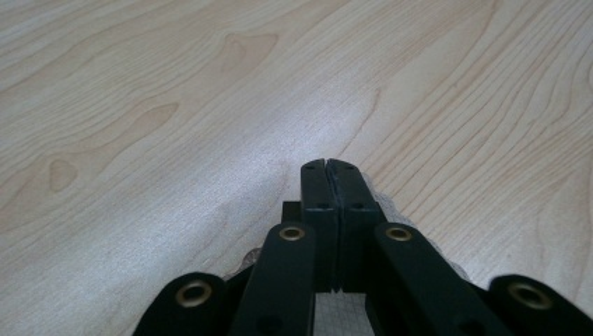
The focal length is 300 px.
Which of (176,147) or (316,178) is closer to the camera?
(316,178)

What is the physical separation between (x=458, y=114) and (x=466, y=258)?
0.07 meters

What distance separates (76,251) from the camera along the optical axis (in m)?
0.12

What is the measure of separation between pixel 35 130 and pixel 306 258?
0.14 meters

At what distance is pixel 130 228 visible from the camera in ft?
0.41

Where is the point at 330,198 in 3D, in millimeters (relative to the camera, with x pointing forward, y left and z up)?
(86, -10, -9)

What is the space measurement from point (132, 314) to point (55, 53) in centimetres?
13.5

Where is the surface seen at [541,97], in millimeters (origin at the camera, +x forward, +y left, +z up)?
(165, -136, 39)

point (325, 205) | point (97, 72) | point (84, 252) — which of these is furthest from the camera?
point (97, 72)

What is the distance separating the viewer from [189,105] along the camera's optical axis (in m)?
0.15

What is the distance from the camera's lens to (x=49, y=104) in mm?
142

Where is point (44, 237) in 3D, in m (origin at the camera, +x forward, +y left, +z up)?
(0.120, 0.101, -0.028)

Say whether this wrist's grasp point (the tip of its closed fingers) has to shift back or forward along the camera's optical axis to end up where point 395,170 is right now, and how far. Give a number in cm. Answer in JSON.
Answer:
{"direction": "forward", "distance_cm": 3.0}

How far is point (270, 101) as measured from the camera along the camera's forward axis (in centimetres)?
15.2

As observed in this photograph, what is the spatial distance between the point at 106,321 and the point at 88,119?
0.292 ft

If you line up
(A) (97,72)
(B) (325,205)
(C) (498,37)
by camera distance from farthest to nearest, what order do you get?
(C) (498,37)
(A) (97,72)
(B) (325,205)

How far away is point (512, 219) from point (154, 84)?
182mm

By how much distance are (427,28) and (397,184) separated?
0.10m

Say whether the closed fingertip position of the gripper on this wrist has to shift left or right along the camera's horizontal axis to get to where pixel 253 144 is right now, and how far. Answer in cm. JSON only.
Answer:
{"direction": "left", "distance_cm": 3.0}

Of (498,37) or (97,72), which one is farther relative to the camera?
(498,37)

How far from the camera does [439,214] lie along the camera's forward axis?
0.14 meters

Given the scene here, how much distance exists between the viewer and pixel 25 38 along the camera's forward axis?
0.16 m

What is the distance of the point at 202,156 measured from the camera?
13.8 centimetres

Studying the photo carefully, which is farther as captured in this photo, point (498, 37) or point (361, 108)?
point (498, 37)

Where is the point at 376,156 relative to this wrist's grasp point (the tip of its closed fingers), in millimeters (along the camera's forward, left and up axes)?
(32, -28, 12)

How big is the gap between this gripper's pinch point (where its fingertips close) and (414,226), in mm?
49

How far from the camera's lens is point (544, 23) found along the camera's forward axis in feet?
0.62
